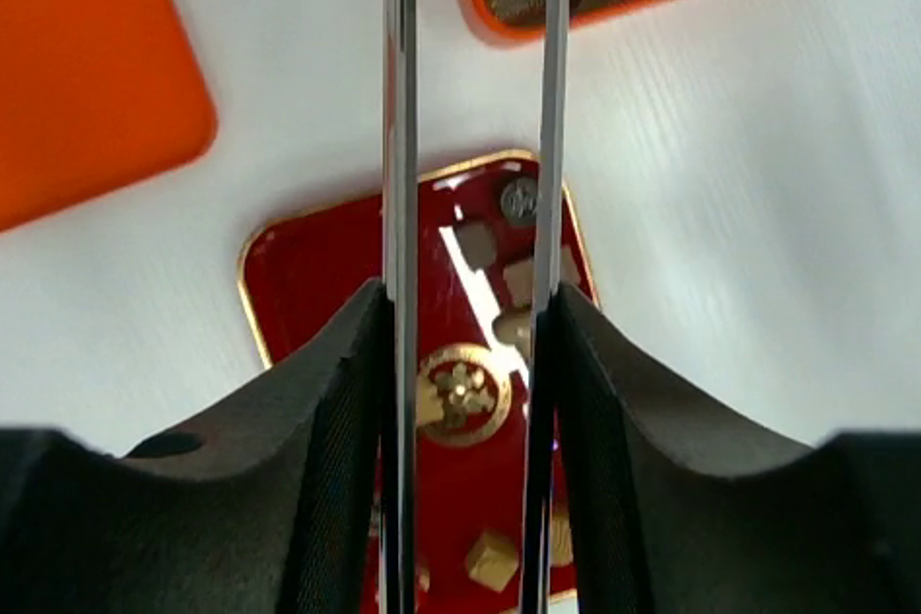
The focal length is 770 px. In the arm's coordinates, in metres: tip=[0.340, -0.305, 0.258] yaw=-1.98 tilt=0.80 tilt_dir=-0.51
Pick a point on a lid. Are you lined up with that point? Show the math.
Lid: at (8, 8)
Spot straight below the gripper: (424, 203)
Gap right in the picture ≈ -0.194 m
Gap up in the picture ≈ 0.095 m
Picture right, in the arm's axes = (cos(yaw), sin(yaw)) = (cos(-1.98), sin(-1.98)) = (-0.398, -0.917)
Picture up, in the arm's axes = (-sin(yaw), cos(yaw)) = (0.917, -0.398)
Move = gap right × picture right + gap up × picture up = -0.194 × (-0.398, -0.917) + 0.095 × (0.917, -0.398) = (0.164, 0.140) m
New position = tip + move = (0.340, -0.305) + (0.164, 0.140) = (0.504, -0.165) m
Length of the move = √(0.164² + 0.140²) = 0.216 m
Lined up (within 0.02 m)? 0.216 ≥ 0.02, so no
